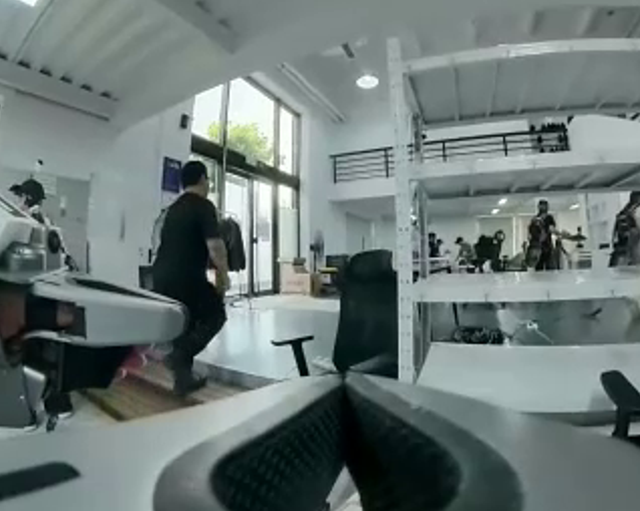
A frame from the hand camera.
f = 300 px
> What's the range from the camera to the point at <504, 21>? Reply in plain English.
Approximately 3.51 meters.
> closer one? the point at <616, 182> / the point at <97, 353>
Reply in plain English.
the point at <97, 353>
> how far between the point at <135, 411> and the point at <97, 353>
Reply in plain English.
That's roughly 2.17 meters.
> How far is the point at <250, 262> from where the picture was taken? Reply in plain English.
5.45 meters or so.
